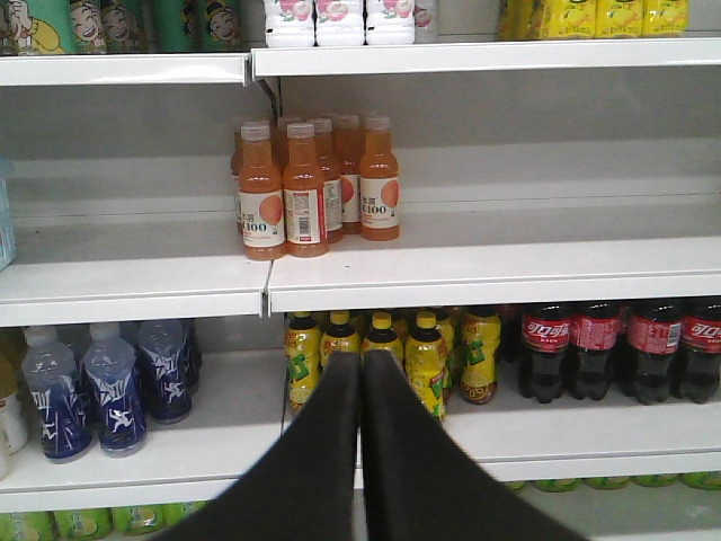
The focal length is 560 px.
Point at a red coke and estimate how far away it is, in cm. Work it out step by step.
Position in the image: (546, 321)
Edge pixels: (524, 351), (563, 354)
Size in pixels = √((563 - 524)² + (354 - 351)²) = 39 px
Real size ≈ 6.4 cm
Depth = focal length · real size / size in pixels = 560 · 6.4 / 39 = 91.9 cm
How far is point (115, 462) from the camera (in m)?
0.869
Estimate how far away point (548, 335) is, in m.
0.938
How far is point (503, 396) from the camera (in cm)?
100.5
